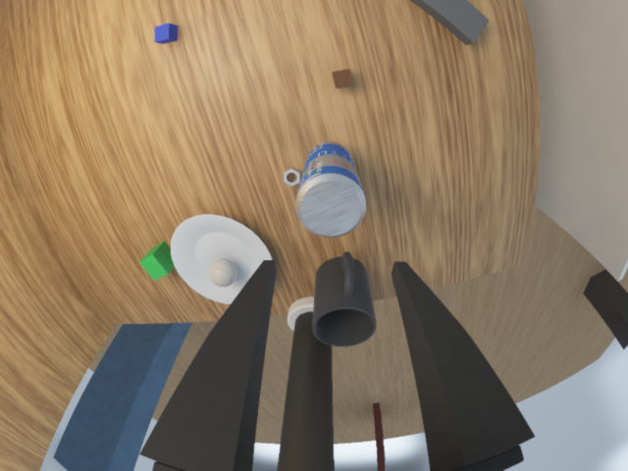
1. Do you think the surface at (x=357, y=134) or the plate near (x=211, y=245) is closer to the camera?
The surface at (x=357, y=134).
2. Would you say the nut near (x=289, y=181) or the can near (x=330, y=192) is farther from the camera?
The nut.
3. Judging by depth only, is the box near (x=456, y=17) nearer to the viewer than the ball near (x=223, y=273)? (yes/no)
Yes.
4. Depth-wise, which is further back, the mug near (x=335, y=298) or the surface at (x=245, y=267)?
The surface at (x=245, y=267).
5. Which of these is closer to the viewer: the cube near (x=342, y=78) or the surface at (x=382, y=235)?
The cube near (x=342, y=78).
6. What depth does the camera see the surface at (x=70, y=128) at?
10.7 in.
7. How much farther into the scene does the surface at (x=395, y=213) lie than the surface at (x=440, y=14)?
5.9 in.
